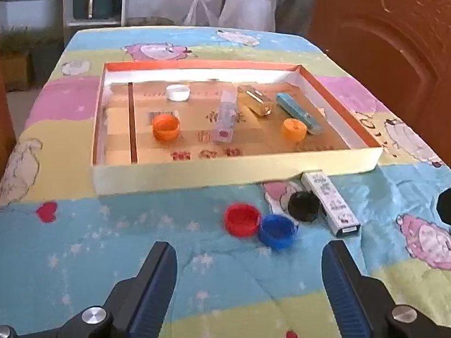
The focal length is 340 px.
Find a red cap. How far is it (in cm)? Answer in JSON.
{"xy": [241, 217], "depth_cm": 27.8}
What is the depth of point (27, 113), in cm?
143.5
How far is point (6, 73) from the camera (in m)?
1.486
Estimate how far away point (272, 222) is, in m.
0.276
